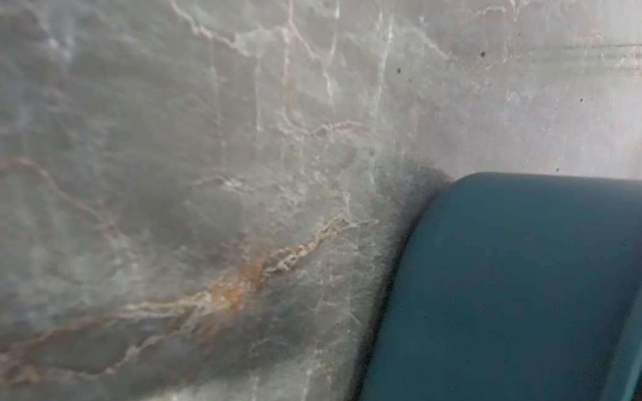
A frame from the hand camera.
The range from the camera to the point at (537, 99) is 22 cm.
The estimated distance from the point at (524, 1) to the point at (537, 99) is 5 cm.
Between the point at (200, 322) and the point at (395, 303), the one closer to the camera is the point at (200, 322).
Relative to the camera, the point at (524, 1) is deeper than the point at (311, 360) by 7 cm.
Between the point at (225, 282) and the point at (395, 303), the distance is 7 cm.
